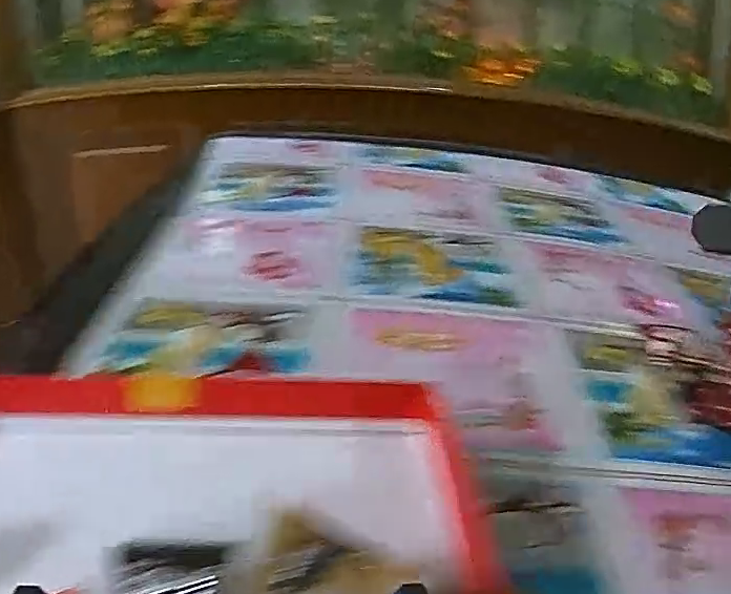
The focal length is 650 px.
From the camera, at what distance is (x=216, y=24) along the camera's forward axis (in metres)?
1.35

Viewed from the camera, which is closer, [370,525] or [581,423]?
[370,525]

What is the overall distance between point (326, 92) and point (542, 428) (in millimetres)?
1177

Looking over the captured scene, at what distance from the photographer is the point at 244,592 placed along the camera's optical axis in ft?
0.60

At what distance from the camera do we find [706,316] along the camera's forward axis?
1.600ft

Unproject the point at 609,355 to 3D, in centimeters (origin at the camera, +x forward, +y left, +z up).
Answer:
(41.2, -16.5, -3.2)

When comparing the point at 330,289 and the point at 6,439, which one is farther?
the point at 330,289

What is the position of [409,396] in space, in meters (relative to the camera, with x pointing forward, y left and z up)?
(0.291, -0.020, -0.044)

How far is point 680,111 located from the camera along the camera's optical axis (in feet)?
4.93

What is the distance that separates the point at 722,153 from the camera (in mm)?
1497

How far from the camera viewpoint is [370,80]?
4.580ft

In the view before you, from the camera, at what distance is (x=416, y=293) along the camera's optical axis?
1.506 feet

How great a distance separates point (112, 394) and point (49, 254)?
4.592 feet

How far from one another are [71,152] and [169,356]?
1220 millimetres

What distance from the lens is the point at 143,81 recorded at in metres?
1.34

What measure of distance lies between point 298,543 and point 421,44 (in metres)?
1.42

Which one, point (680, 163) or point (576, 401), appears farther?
point (680, 163)

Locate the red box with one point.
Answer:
(168, 396)
